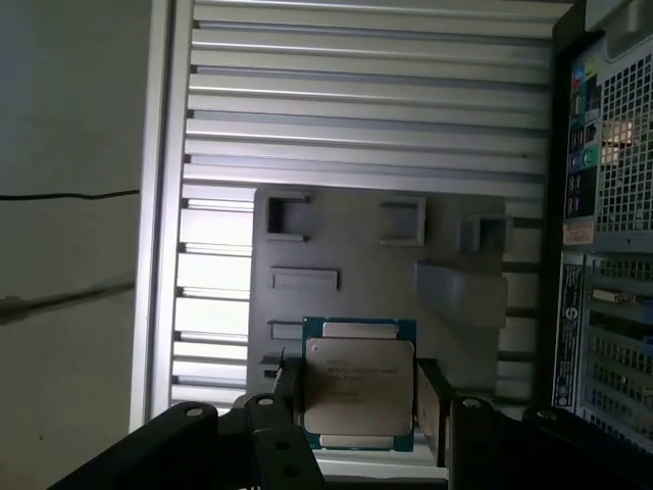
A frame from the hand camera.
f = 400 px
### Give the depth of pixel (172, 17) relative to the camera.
About 36.3 cm

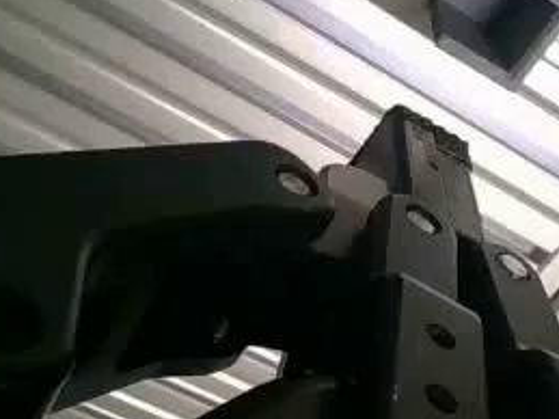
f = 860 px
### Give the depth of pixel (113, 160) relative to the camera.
About 9.8 cm

